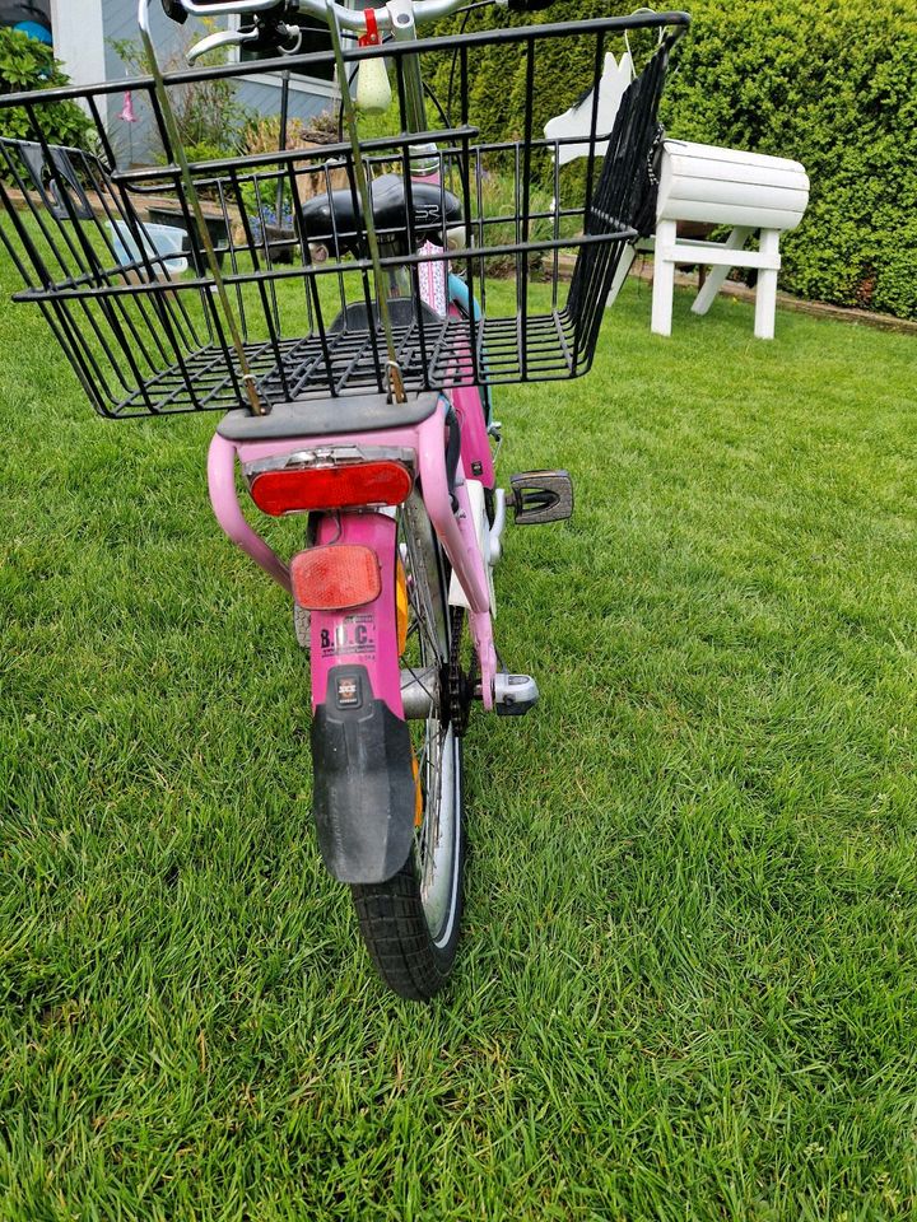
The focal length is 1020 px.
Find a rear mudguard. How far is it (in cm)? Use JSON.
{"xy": [362, 719], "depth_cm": 60.6}
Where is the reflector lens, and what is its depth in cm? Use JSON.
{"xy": [331, 486], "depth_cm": 59.9}
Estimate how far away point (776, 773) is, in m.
0.949
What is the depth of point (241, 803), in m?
0.888
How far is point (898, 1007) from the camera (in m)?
0.735
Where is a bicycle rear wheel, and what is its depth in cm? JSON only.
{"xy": [440, 838], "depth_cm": 79.4}
